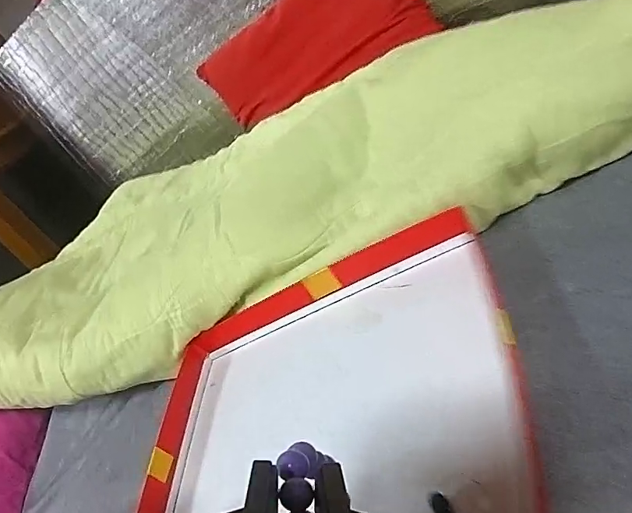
> Give me the range from the camera to point x=197, y=297. [centimeters]
39.0 centimeters
> Next: point x=227, y=442 or point x=70, y=132, which is closer to the camera?
point x=227, y=442
> I want to know how far point x=301, y=5 is from the camera. [centimeters]
73.9 centimeters
> Point x=195, y=328 from point x=197, y=297, distance in centimeters?
2.9 centimeters
